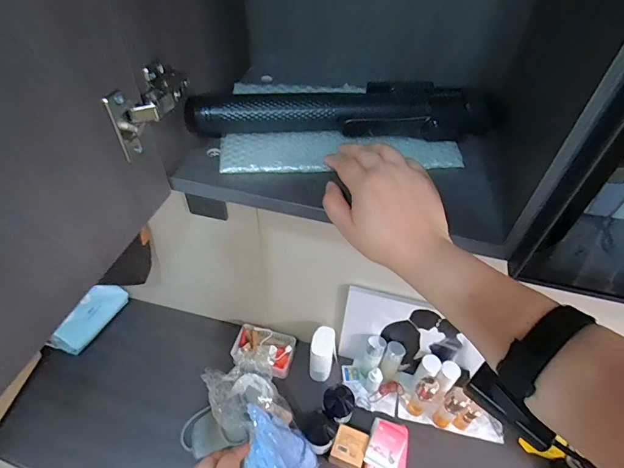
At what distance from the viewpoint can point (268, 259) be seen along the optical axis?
0.962 m

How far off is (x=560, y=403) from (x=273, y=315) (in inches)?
35.95

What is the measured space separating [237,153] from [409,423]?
0.909 meters

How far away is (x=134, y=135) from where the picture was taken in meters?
0.344

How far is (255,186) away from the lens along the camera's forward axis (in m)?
0.411

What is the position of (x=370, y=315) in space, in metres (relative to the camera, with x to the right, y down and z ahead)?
(0.147, 0.206, 1.002)

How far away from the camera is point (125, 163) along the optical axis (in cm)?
33.9

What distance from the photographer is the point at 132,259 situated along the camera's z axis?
964 millimetres

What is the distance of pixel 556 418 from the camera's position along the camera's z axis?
265 millimetres

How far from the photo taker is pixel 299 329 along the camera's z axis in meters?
1.144

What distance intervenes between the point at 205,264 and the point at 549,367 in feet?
2.876

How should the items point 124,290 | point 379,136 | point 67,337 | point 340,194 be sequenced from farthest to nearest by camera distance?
1. point 124,290
2. point 67,337
3. point 379,136
4. point 340,194

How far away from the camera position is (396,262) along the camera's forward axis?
339mm

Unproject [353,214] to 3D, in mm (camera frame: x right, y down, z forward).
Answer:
(37, -18, 353)

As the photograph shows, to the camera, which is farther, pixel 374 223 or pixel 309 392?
pixel 309 392

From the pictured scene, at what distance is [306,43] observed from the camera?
0.533m

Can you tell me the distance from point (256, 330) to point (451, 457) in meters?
0.604

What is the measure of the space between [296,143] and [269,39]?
0.632 feet

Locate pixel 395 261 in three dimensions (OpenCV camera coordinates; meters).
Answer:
(0.072, 0.023, 0.339)

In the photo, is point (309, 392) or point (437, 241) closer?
point (437, 241)

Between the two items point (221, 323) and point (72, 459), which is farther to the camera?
point (221, 323)

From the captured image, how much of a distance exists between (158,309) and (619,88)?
4.092ft

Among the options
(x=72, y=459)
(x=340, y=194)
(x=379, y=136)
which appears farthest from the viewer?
(x=72, y=459)
